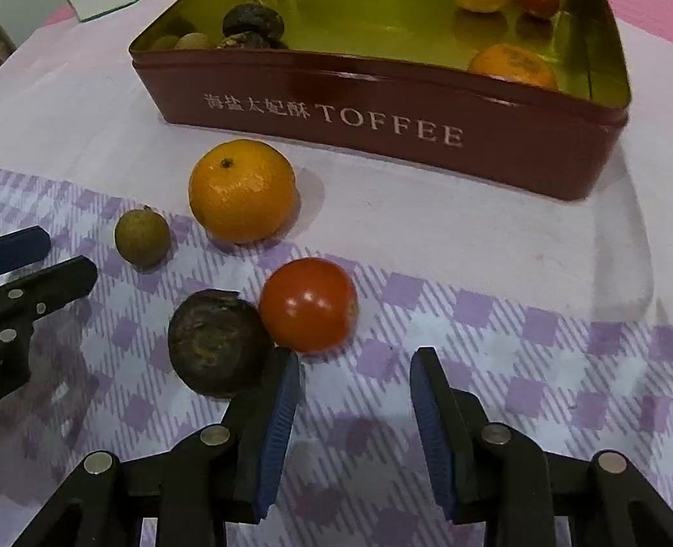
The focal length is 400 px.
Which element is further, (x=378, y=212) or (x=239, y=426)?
(x=378, y=212)

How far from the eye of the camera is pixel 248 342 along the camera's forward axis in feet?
0.40

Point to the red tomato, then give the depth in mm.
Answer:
(309, 304), 118 mm

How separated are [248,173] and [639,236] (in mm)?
153

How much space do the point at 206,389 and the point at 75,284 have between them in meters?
0.09

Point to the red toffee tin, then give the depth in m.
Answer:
(388,128), 0.150 m

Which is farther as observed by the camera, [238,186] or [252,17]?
[252,17]

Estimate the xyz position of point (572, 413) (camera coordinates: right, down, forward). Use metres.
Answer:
(0.078, 0.048, 0.111)

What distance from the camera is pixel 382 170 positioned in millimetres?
164

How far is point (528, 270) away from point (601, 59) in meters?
0.12

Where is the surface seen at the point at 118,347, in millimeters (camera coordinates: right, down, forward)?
(-92, 32, 149)

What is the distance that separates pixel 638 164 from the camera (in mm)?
145

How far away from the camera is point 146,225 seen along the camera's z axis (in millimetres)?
149

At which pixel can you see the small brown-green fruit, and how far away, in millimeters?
(142,238), 148 millimeters

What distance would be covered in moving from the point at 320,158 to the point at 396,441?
120 millimetres

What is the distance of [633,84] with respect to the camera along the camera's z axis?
0.545ft

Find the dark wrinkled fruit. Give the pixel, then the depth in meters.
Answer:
(217, 342), 0.119 meters

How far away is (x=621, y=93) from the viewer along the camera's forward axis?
108 millimetres

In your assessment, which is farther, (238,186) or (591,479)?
(238,186)

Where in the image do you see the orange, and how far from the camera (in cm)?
(243,191), 13.5 cm

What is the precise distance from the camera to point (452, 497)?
2.61 inches

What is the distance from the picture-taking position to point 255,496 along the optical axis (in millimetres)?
67
